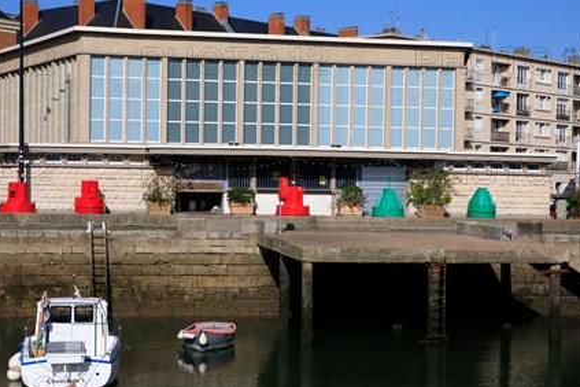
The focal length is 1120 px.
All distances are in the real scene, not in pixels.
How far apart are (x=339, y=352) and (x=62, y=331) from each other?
364 inches

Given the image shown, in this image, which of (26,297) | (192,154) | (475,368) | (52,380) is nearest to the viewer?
(52,380)

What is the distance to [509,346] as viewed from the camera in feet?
123

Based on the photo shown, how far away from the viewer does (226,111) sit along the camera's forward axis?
192 ft

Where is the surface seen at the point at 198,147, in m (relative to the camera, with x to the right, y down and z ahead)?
(-4.38, -2.19, 53.45)

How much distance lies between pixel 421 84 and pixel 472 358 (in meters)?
27.3

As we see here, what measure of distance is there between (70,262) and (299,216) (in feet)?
34.9

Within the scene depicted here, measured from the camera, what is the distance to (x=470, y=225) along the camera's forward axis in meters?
43.0

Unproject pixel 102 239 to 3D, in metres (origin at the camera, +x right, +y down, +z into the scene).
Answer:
(-6.93, 1.69, 41.27)

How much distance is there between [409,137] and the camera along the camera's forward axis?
197ft

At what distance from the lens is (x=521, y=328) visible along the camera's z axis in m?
41.6

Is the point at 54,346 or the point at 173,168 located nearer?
the point at 54,346

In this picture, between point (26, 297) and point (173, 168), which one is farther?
point (173, 168)

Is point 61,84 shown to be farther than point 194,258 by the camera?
Yes

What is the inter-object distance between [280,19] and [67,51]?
70.4 ft

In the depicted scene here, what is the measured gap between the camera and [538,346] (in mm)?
37704

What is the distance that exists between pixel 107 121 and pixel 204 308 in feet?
60.1

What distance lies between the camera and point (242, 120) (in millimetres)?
58527

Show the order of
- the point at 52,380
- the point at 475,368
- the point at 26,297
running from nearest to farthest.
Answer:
the point at 52,380, the point at 475,368, the point at 26,297

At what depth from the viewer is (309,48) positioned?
2316 inches

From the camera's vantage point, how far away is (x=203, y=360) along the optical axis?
112 feet

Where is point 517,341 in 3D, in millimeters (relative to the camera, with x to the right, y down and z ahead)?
(7863, 5093, 38792)

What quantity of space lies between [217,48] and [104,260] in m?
19.7
